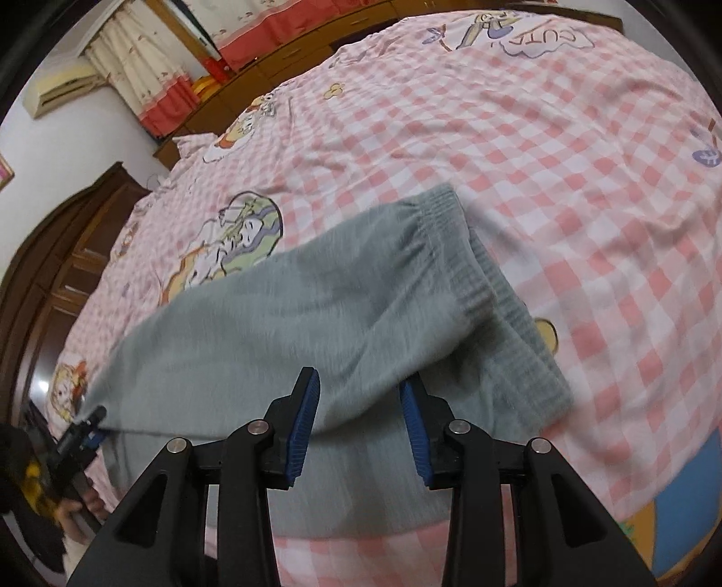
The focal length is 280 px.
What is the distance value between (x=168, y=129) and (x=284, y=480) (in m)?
2.696

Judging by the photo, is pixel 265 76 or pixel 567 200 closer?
pixel 567 200

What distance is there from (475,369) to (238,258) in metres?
0.273

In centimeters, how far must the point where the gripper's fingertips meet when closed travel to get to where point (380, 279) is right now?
5.3

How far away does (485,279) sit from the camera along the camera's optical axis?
0.367 feet

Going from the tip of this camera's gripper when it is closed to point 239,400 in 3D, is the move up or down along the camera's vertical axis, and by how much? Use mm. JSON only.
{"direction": "down", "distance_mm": 29}

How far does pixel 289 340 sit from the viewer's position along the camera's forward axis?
168 millimetres

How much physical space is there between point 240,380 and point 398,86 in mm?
440

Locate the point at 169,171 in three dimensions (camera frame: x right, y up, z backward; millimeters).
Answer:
(-1689, 1160, -1810)

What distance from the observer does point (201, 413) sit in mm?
173

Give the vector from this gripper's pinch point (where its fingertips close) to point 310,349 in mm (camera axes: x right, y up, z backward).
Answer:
(-31, 9, -30)

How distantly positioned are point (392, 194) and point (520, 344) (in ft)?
0.540

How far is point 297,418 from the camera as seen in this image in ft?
0.266

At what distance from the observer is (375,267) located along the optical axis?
0.149 m

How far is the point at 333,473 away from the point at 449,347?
94 mm

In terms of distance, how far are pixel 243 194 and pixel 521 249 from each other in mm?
373

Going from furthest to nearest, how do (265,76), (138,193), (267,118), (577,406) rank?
(265,76)
(138,193)
(267,118)
(577,406)

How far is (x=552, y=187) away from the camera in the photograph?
0.497 feet

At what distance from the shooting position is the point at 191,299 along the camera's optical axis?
0.228m

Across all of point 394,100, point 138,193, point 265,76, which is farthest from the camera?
point 265,76

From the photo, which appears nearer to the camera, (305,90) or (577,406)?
(577,406)

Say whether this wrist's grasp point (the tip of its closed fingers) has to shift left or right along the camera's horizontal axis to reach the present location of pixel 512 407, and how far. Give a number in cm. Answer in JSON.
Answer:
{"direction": "right", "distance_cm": 6.1}

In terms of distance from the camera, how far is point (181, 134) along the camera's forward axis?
1.625 m

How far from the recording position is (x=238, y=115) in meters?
1.665

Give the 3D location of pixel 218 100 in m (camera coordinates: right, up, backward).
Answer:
(-1.116, 1.581, -1.527)

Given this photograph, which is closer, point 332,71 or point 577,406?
point 577,406

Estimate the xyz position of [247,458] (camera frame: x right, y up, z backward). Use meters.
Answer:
(-0.030, -0.041, -0.061)
